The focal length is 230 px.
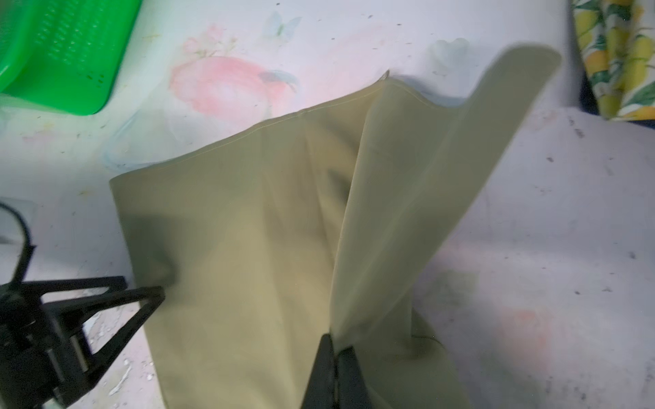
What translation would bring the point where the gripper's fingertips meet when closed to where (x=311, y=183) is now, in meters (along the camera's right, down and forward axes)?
(-0.020, -0.076, 0.149)

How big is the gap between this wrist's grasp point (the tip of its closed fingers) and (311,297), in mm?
138

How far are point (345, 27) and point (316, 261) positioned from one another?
9.96 inches

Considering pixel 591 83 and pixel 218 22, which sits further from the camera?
pixel 218 22

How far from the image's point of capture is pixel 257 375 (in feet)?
0.74

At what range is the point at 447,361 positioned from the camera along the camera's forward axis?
0.636ft

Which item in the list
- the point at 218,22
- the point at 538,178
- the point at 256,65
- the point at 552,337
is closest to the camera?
the point at 552,337

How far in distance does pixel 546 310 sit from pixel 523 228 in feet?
0.21

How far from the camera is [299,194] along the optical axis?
246 millimetres

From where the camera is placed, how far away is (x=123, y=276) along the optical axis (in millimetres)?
264

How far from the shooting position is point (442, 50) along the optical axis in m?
0.24

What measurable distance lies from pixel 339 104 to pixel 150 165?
0.25 metres

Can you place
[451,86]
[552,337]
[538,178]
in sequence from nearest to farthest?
[552,337] → [538,178] → [451,86]

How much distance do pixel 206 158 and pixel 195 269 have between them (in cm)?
12.2

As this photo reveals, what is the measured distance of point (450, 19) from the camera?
0.807 ft

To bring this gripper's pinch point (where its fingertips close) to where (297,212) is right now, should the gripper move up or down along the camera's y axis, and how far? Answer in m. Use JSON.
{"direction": "up", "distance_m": 0.048}

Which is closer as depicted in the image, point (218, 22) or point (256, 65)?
point (256, 65)

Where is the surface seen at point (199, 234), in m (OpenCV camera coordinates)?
(-0.149, 0.026, 0.263)

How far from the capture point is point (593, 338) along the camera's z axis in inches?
7.13

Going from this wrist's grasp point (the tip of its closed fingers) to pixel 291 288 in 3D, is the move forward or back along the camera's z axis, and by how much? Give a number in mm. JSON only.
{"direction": "forward", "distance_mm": 138}

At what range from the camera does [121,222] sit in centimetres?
28.7

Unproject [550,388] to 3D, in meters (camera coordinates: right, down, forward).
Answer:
(0.175, 0.132, 0.181)

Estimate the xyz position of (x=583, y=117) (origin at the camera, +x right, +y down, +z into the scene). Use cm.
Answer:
(22.9, -7.8, 20.7)

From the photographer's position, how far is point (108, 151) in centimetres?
31.0

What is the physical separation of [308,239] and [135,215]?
0.23 meters

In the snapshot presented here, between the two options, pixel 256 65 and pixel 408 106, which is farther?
pixel 256 65

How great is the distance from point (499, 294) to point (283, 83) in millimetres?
299
